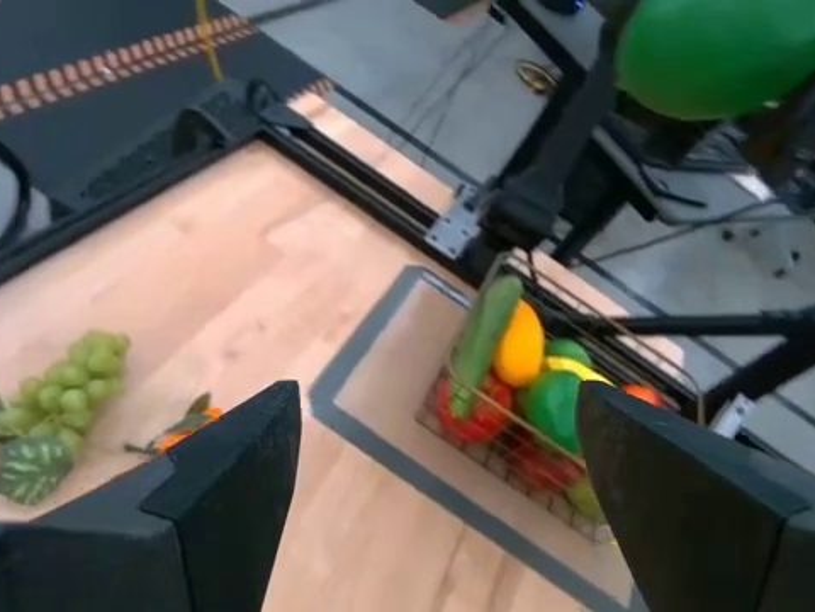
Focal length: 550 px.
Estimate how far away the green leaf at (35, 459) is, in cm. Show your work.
Real size ≈ 4.8 cm
Edges: (20, 502), (44, 436)
Size in the image = √((44 − 20)² + (502 − 436)²) = 70 px
Distance = focal length × real size ÷ size in the image = 550 × 4.8 ÷ 70 = 37.7 cm
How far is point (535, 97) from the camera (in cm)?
341.4
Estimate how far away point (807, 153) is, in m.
0.26
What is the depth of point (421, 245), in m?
0.77
